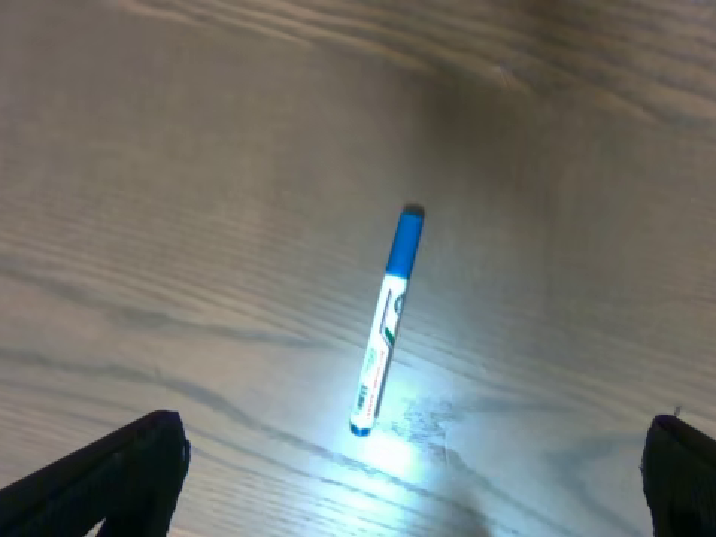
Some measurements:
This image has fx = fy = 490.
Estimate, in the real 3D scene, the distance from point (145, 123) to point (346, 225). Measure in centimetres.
15.0 cm
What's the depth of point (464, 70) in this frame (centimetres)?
28.8 cm
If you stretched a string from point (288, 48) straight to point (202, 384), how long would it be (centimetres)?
22.3 cm
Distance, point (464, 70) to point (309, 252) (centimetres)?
14.7 cm
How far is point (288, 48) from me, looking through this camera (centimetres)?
31.0 cm
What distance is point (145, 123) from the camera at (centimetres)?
33.0 cm
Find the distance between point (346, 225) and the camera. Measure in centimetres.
30.7 cm
